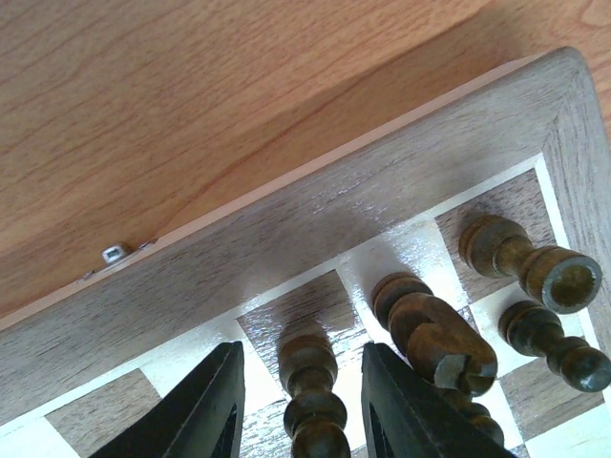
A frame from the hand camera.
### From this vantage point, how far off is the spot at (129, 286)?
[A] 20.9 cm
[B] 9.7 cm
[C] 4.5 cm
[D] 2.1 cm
[B]

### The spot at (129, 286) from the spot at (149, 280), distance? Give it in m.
0.006 m

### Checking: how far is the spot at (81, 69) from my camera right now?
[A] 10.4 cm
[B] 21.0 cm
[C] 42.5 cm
[A]

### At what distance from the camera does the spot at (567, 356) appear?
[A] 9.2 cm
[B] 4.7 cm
[A]

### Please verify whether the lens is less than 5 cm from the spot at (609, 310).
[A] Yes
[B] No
[B]

